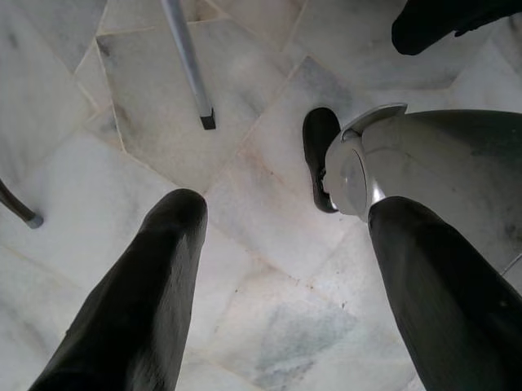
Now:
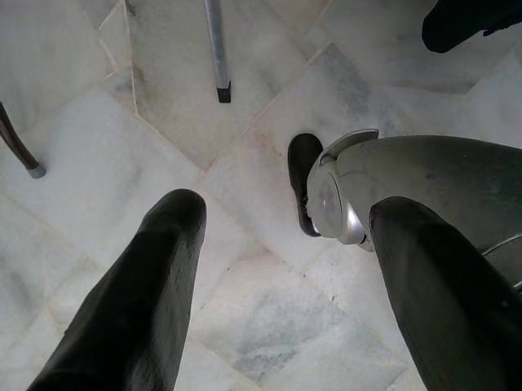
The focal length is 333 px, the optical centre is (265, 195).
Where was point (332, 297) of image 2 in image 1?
[342, 305]
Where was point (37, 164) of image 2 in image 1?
[33, 215]
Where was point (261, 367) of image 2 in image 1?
[281, 381]
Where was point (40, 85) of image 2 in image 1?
[25, 137]
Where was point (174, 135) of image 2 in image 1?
[164, 168]
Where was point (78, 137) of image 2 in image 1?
[70, 182]
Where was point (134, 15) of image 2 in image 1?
[108, 55]
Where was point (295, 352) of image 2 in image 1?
[313, 362]
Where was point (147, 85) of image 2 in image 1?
[130, 122]
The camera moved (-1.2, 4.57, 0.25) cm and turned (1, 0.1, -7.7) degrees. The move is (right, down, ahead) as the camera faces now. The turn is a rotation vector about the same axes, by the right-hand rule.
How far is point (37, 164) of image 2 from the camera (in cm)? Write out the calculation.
In image 1: (33, 215)
Lens distortion: small
Corrected for the turn = (33, 215) rotated by (-1, -0.1, 7.7) degrees = (31, 189)
Parallax in y = 189 - 164 = 25 px
Pixels from centre = 189 - 195 = -6 px
Depth = (focal length × move down - pixels from centre × move ahead) / parallax = (333 × 4.57 - (-6) × 0.25) / 25 = (1521.81 - (-1.5)) / 25 = 1523.31 / 25 = 60.9 cm
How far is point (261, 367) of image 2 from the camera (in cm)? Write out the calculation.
In image 1: (281, 381)
Lens distortion: small
Corrected for the turn = (281, 381) rotated by (-1, -0.1, 7.7) degrees = (255, 389)
Parallax in y = 389 - 367 = 22 px
Pixels from centre = 389 - 195 = 194 px
Depth = (focal length × move down - pixels from centre × move ahead) / parallax = (333 × 4.57 - 194 × 0.25) / 22 = (1521.81 - 48.5) / 22 = 1473.31 / 22 = 67.0 cm
